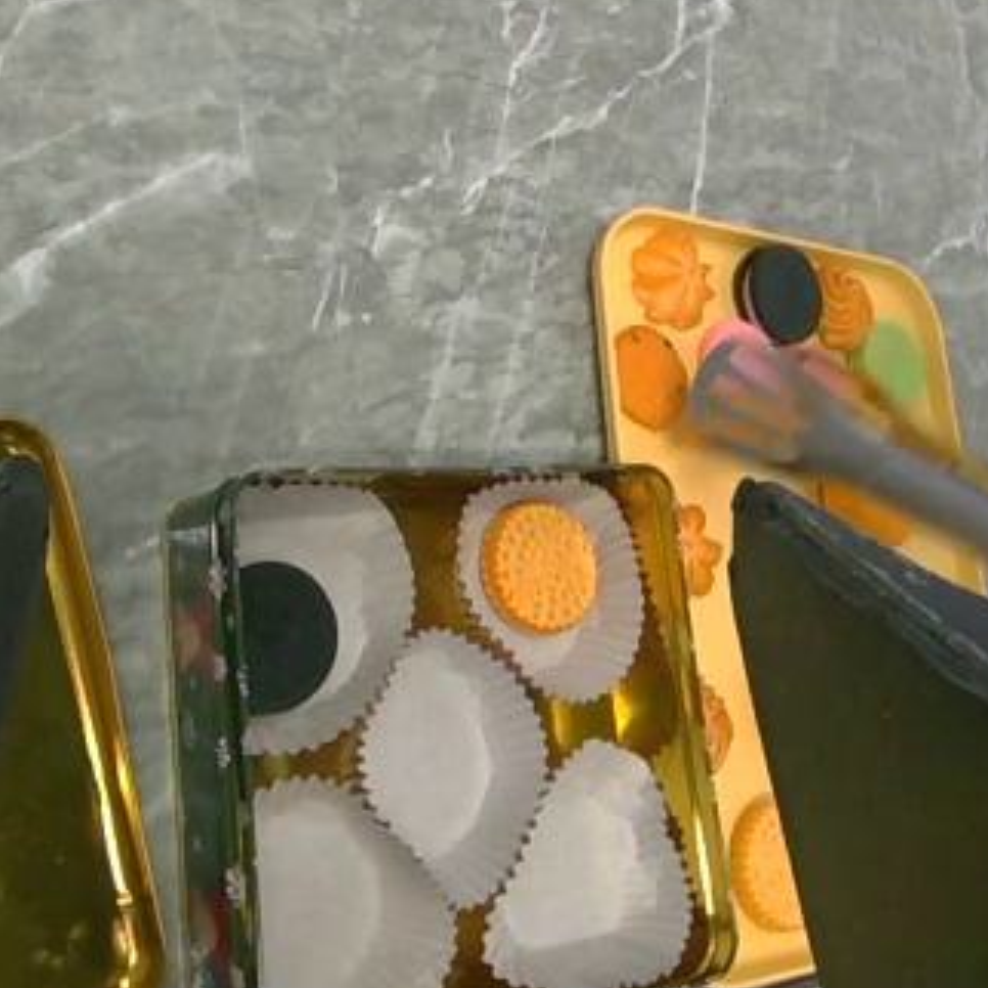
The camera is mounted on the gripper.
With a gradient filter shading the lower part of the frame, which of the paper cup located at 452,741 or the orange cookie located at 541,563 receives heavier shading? the paper cup
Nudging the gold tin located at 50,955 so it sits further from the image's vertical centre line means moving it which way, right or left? left
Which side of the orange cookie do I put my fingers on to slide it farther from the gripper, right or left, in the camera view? left
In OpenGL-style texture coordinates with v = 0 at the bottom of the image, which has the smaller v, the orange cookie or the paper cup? the paper cup
